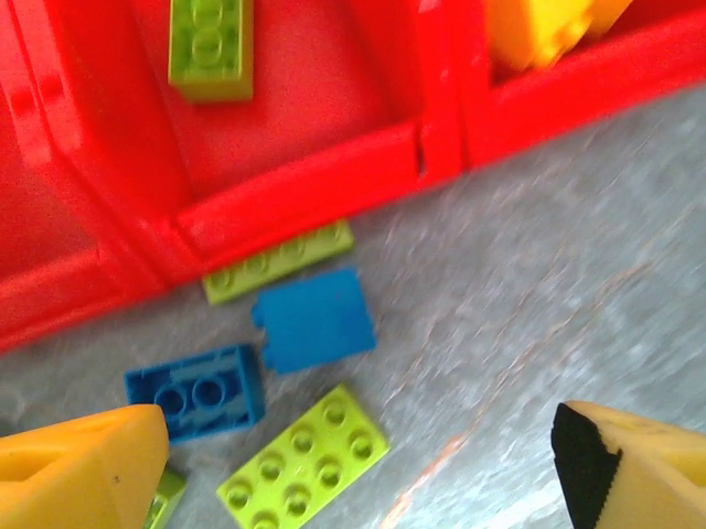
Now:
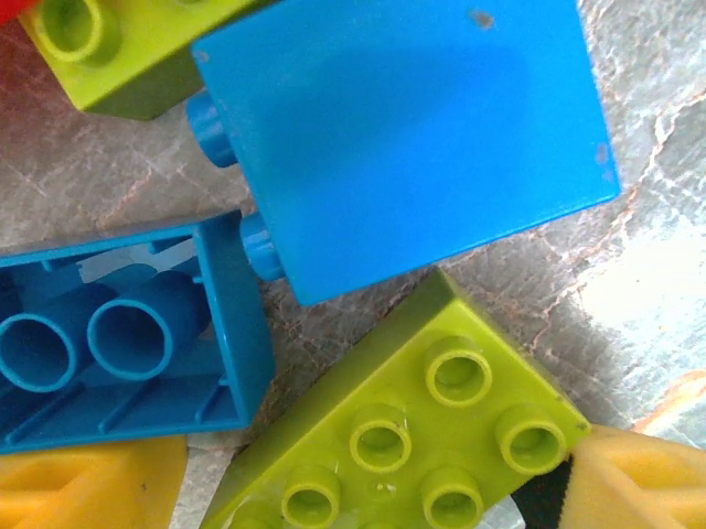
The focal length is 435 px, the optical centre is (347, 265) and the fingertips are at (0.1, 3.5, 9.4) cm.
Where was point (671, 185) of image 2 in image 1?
[436, 348]
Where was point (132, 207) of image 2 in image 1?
[212, 339]
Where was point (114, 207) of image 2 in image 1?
[204, 339]
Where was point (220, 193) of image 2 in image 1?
[252, 336]
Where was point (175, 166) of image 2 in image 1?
[235, 324]
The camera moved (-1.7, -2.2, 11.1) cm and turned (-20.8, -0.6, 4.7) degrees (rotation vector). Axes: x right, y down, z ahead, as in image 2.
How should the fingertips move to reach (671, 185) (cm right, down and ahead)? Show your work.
In image 1: (436, 348)
Lens distortion: small
Without the rotation = (436, 348) rotated by (20.8, 0.6, -4.7) degrees = (441, 181)
Parallax in x = 441 - 671 = -230 px
Pixels from centre = 441 - 347 = 94 px
Depth = (focal length * move right - pixels from centre * move ahead) / parallax = (435 * (-1.7) - 94 * 11.1) / (-230) = (-739.5 - 1043.4) / (-230) = -1782.9 / (-230) = 7.8 cm
Right of the camera = (x - centre x) * depth / focal length = (671 - 347) * 7.8 / 435 = 5.8 cm
Down from the camera = (y - centre y) * depth / focal length = (185 - 265) * 7.8 / 435 = -1.4 cm
From the fingertips = (right, down, depth) - fingertips = (5.8, -1.4, 7.8) - (0.1, 3.5, 9.4) = (5.7, -4.9, -1.6) cm
Would the fingertips close on that exact spot? no
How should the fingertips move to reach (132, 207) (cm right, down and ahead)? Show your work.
In image 1: (212, 339)
Lens distortion: small
Without the rotation = (212, 339) rotated by (20.8, 0.6, -4.7) degrees = (217, 190)
Parallax in x = 217 - 132 = 85 px
Pixels from centre = 217 - 347 = -130 px
Depth = (focal length * move right - pixels from centre * move ahead) / parallax = (435 * (-1.7) - (-130) * 11.1) / 85 = (-739.5 - (-1443)) / 85 = 703.5 / 85 = 8.3 cm
Right of the camera = (x - centre x) * depth / focal length = (132 - 347) * 8.3 / 435 = -4.1 cm
Down from the camera = (y - centre y) * depth / focal length = (207 - 265) * 8.3 / 435 = -1.1 cm
From the fingertips = (right, down, depth) - fingertips = (-4.1, -1.1, 8.3) - (0.1, 3.5, 9.4) = (-4.2, -4.6, -1.1) cm
Would the fingertips close on that exact spot? no
